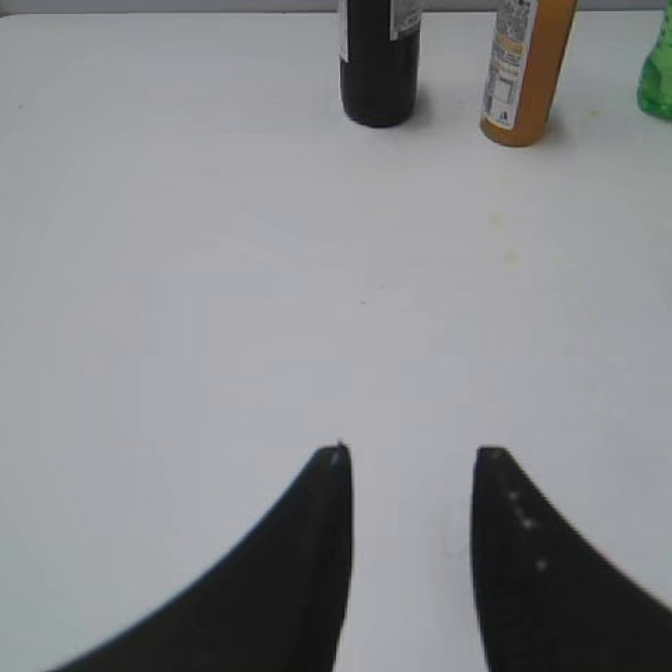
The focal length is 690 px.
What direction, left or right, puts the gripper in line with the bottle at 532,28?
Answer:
right
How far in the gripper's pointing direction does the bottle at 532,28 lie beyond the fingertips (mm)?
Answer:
approximately 389 millimetres
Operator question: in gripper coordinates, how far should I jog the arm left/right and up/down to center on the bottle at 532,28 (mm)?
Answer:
right 83 millimetres / up 84 millimetres
